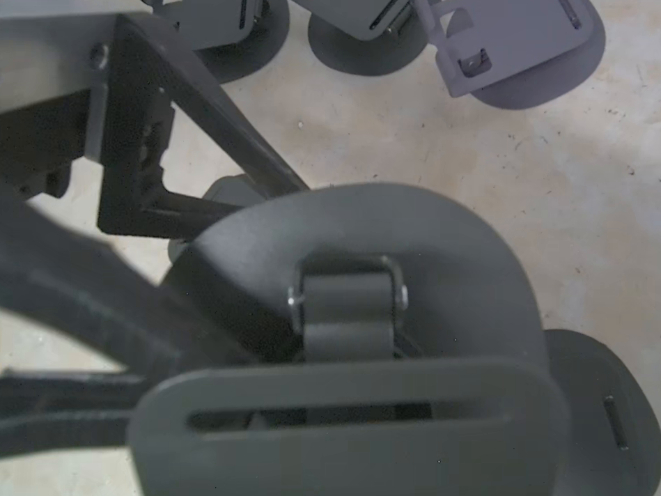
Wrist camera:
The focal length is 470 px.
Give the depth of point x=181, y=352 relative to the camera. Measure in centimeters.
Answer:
7.5 centimeters from the camera.
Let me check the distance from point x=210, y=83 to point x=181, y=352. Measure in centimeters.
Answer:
Somewhere around 8.7 centimeters.
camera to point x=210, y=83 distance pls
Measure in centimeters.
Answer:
Roughly 13.8 centimeters from the viewpoint.
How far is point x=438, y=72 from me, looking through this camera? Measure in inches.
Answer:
I'd say 10.5 inches.
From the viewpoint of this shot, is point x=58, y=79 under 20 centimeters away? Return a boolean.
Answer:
True
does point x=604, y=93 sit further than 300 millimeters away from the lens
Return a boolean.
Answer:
False
